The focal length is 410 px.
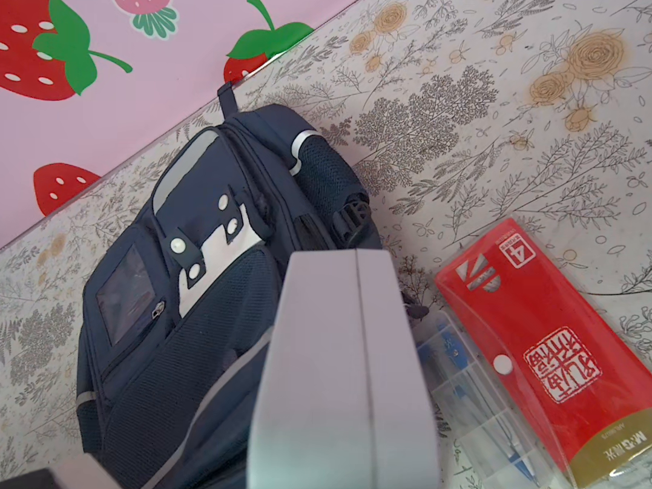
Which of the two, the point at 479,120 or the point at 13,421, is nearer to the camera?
the point at 479,120

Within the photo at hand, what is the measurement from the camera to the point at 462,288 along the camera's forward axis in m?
0.320

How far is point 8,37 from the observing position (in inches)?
20.12

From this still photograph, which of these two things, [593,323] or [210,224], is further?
[210,224]

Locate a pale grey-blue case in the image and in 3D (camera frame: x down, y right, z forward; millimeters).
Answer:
(334, 390), at (23, 2, 69)

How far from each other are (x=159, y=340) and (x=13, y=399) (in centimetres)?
39.7

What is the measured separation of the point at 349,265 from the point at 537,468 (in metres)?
0.245

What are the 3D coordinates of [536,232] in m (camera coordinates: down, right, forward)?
(-0.009, 0.165, 0.311)

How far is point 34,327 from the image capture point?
653mm

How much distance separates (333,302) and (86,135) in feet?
2.271

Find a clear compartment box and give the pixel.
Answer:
(477,390)

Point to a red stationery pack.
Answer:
[559, 352]

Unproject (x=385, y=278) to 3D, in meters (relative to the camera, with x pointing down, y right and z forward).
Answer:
(0.007, 0.014, 0.096)

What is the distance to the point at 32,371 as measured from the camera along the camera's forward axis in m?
0.616

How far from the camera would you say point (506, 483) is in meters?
0.267

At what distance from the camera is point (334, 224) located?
13.46 inches

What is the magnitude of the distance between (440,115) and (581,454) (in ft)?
0.923

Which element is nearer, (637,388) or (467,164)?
(637,388)

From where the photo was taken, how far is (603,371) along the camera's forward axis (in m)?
0.259

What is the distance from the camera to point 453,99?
0.387 m
